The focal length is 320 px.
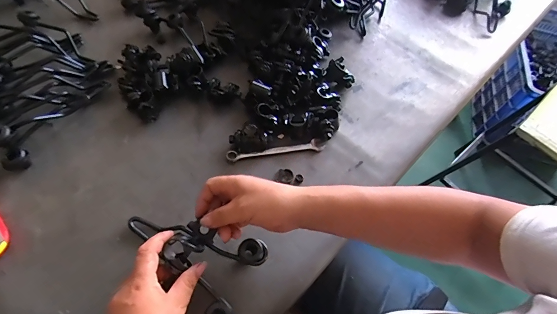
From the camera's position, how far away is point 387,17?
2.430 feet

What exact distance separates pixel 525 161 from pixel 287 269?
50.77 inches

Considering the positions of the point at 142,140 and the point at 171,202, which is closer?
the point at 171,202

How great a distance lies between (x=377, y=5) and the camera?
0.753m

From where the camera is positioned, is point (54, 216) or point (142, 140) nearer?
point (54, 216)

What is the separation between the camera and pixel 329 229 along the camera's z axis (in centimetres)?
40.7

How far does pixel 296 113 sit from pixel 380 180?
18.4 cm

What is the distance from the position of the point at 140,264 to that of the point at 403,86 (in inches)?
22.09

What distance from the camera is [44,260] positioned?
0.435 metres

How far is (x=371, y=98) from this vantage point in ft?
2.064

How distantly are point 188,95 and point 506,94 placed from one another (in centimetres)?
135.6

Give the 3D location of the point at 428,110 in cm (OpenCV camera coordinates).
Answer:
(28.0, -8.6, 59.9)

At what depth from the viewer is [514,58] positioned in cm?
129.6

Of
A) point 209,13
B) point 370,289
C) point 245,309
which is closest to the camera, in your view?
point 245,309

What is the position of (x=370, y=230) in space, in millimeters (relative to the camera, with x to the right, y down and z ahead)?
(115, 92, 406)

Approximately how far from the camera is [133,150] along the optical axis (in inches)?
21.00

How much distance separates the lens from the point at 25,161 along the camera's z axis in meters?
0.492

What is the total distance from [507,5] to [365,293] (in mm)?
730

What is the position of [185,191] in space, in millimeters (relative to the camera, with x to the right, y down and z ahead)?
(-139, 51, 485)

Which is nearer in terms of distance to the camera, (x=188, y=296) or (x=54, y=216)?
(x=188, y=296)

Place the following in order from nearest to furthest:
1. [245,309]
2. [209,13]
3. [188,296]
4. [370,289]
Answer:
[188,296], [245,309], [370,289], [209,13]

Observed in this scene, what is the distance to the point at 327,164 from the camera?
54.1 cm

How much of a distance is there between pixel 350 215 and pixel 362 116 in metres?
0.259
